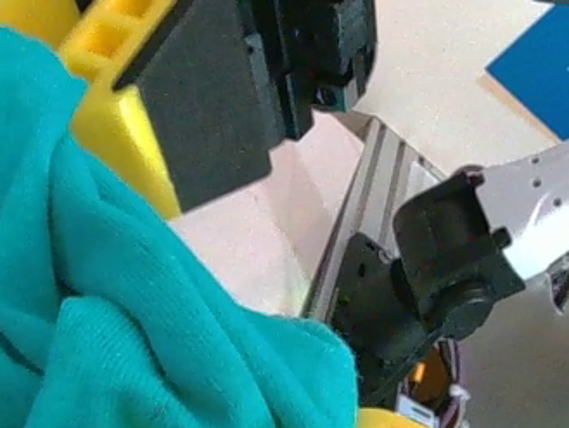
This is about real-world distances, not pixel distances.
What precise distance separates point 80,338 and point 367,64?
0.425 feet

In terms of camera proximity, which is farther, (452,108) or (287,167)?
(452,108)

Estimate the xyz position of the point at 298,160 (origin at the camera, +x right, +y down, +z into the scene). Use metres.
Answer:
(0.013, -0.049, 0.616)

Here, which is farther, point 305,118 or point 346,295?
point 346,295

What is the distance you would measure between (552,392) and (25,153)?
66.0 centimetres

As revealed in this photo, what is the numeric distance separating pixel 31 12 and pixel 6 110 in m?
0.08

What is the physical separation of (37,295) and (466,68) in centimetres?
68.1

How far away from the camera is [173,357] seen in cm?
7.5

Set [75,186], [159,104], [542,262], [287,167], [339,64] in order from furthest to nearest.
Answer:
1. [287,167]
2. [542,262]
3. [339,64]
4. [159,104]
5. [75,186]

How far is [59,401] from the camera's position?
2.92 inches

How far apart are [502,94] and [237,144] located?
0.62m

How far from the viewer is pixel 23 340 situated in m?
0.08

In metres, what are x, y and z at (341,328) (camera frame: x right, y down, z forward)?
(0.042, 0.083, 0.497)

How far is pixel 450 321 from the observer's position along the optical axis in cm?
43.7

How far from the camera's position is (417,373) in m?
0.53

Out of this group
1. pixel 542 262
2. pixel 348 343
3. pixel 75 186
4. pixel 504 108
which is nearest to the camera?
pixel 75 186

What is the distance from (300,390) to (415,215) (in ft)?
1.26

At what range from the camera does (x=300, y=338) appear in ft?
0.28

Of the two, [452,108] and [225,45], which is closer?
[225,45]

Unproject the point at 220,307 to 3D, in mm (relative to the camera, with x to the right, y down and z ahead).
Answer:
(-7, 11, 79)

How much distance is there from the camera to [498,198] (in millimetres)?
419

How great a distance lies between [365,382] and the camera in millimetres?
482

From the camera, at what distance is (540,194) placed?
405 mm
